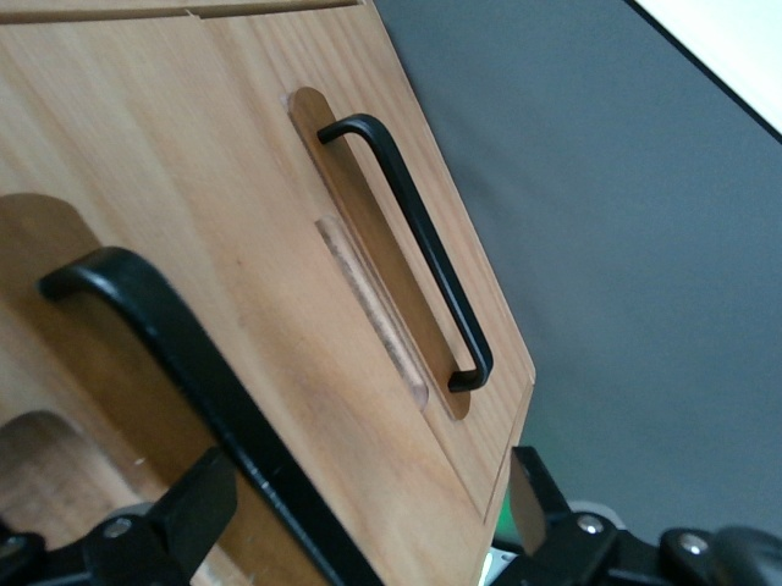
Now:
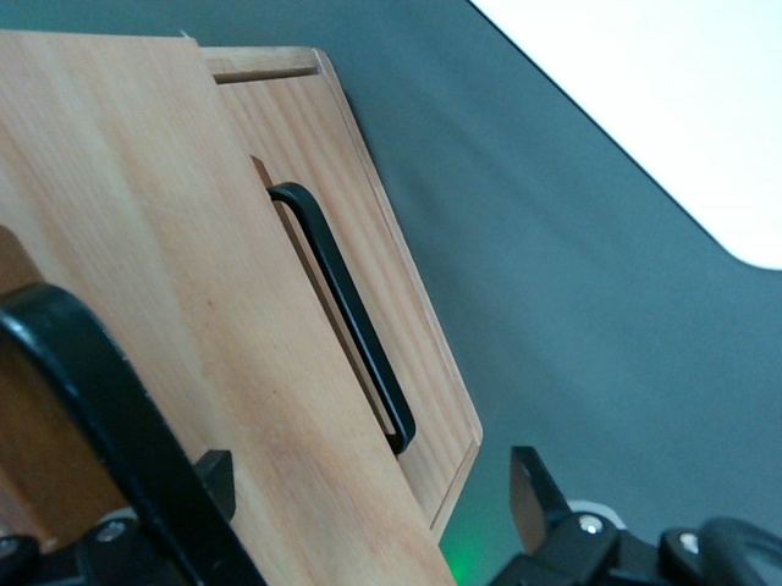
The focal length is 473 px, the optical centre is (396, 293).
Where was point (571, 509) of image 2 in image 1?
on the gripper
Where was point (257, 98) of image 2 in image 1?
[310, 28]
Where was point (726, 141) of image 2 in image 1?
out of view
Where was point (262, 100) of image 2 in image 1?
[314, 31]
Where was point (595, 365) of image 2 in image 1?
[656, 293]
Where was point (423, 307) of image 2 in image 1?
[475, 247]
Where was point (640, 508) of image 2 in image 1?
[699, 433]
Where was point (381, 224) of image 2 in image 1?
[432, 162]
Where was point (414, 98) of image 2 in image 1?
[462, 25]
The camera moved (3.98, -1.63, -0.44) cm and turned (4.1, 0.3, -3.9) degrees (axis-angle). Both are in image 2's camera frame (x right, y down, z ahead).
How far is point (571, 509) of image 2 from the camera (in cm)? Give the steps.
Same point in image 1: it moves with the camera, so can't triangulate
Estimated depth: about 10.3 cm
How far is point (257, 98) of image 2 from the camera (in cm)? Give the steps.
Same point in image 1: (310, 28)
Lens distortion: small
Without the rotation = (310, 28) rotated by (-4.1, -0.3, 3.9) degrees = (327, 66)
Disparity in x = 327 - 257 = 70 px
Pixels from centre = 327 - 396 = -69 px
Depth = (focal length * move right - pixels from centre * move ahead) / disparity = (473 * 3.98 - (-69) * (-0.44)) / 70 = (1882.54 - 30.36) / 70 = 1852.18 / 70 = 26.5 cm
